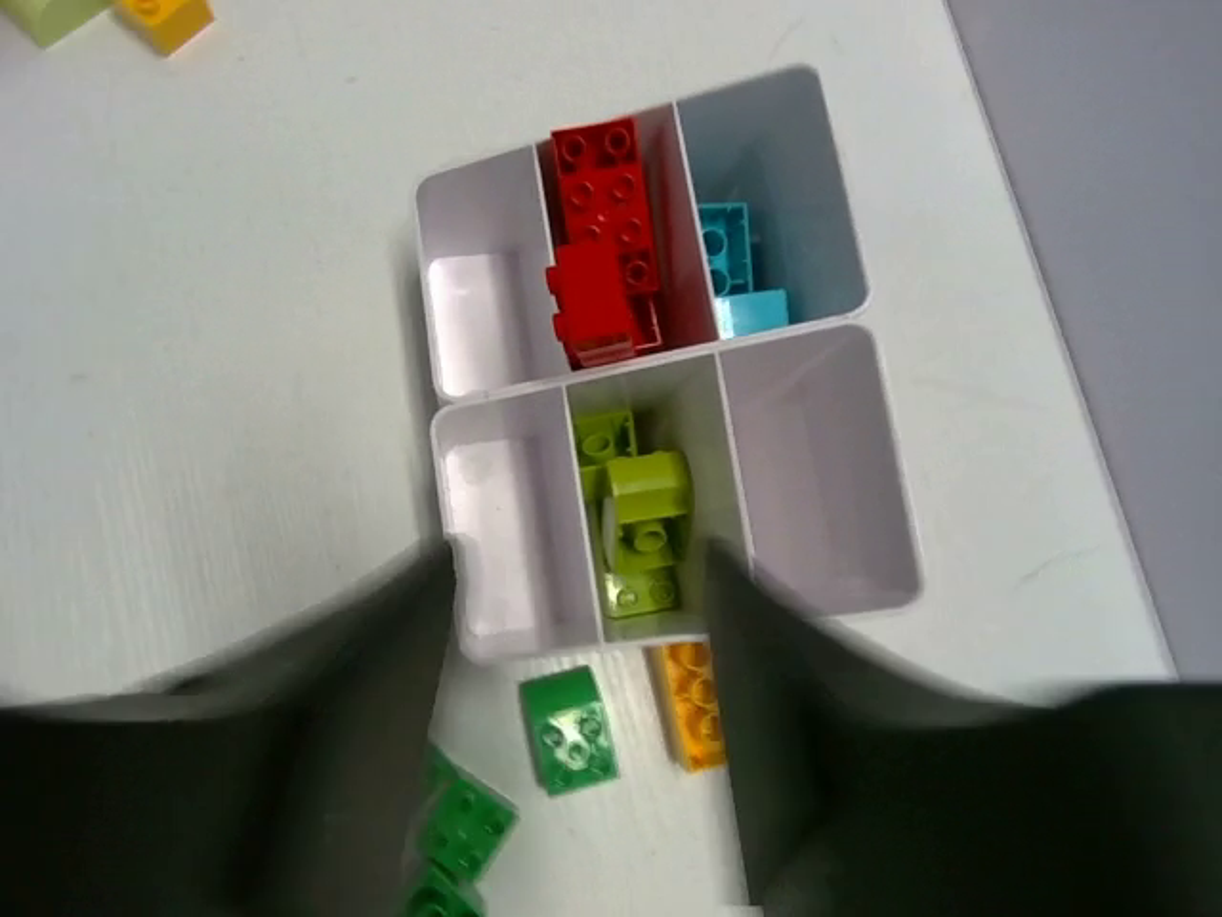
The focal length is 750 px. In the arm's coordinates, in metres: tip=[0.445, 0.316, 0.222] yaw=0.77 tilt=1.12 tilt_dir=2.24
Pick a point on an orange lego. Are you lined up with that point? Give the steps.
Orange lego: pixel (684, 663)
Spot straight below the gripper: (503, 600)
Gap right in the image ≈ 0.080 m
Gap up in the image ≈ -0.026 m
Image right, in the arm's axes = (cos(yaw), sin(yaw)) = (cos(0.77), sin(0.77)) = (0.718, 0.696)
Image up, in the arm's axes = (-sin(yaw), cos(yaw)) = (-0.696, 0.718)
Move = gap right * image right + gap up * image up = 0.080 * (0.718, 0.696) + (-0.026) * (-0.696, 0.718) = (0.076, 0.037) m
New position = tip + move = (0.445, 0.316) + (0.076, 0.037) = (0.521, 0.353) m
Distance to move = sqrt(0.076^2 + 0.037^2) = 0.085 m
Lined up (within 0.02 m)? 0.085 >= 0.02, so no
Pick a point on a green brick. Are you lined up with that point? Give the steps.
Green brick: pixel (562, 705)
Spot straight below the gripper: (503, 600)
Gap right in the image ≈ 0.025 m
Gap up in the image ≈ -0.044 m
Image right, in the arm's axes = (cos(yaw), sin(yaw)) = (cos(0.77), sin(0.77)) = (0.718, 0.696)
Image up, in the arm's axes = (-sin(yaw), cos(yaw)) = (-0.696, 0.718)
Move = gap right * image right + gap up * image up = 0.025 * (0.718, 0.696) + (-0.044) * (-0.696, 0.718) = (0.049, -0.014) m
New position = tip + move = (0.445, 0.316) + (0.049, -0.014) = (0.494, 0.302) m
Distance to move = sqrt(0.049^2 + (-0.014)^2) = 0.051 m
Lined up (within 0.02 m)? 0.051 >= 0.02, so no
